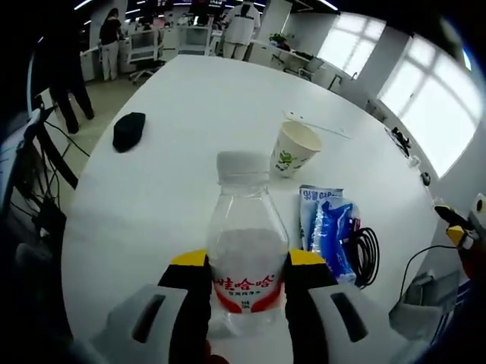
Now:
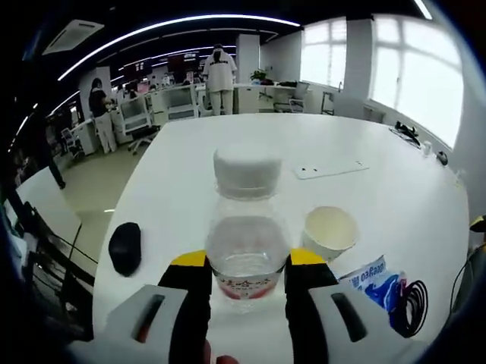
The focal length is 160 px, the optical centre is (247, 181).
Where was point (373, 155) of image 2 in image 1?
[357, 133]
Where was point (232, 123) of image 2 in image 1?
[241, 67]
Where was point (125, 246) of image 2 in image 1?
[128, 127]
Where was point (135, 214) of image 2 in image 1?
[142, 110]
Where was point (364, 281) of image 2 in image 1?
[322, 199]
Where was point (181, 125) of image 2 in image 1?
[193, 58]
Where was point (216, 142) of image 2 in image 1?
[223, 76]
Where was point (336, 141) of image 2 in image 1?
[328, 109]
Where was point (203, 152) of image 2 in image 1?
[210, 79]
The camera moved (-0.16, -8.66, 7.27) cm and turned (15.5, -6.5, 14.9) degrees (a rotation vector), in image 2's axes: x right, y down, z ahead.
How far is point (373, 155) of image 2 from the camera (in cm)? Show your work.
Same point in image 1: (357, 133)
Lens distortion: too large to triangulate
Depth: about 49.2 cm
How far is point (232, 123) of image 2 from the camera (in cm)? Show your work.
Same point in image 1: (241, 67)
Lens distortion: too large to triangulate
Depth: about 69.7 cm
